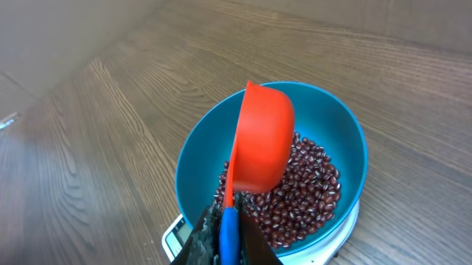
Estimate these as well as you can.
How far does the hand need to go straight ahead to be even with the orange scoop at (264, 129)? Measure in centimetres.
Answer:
The approach-axis offset between the TCP and the orange scoop at (264, 129) is 3.2 centimetres.
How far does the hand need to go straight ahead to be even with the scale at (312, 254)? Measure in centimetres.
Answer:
The approach-axis offset between the TCP and the scale at (312, 254) is 8.1 centimetres.
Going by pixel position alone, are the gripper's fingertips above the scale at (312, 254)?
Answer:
Yes.
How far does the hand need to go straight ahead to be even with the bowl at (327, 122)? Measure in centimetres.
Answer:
The approach-axis offset between the TCP and the bowl at (327, 122) is 14.7 centimetres.
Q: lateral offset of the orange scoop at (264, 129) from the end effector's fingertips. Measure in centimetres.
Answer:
Relative to the jaws, the side-to-side position of the orange scoop at (264, 129) is 1.4 centimetres to the right.
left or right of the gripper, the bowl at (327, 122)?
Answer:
To reach the bowl at (327, 122), the hand has to go right.
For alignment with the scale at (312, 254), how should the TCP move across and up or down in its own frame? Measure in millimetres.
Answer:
To line the gripper up with the scale at (312, 254) in its own frame, it should move 71 millimetres to the right and 123 millimetres down.
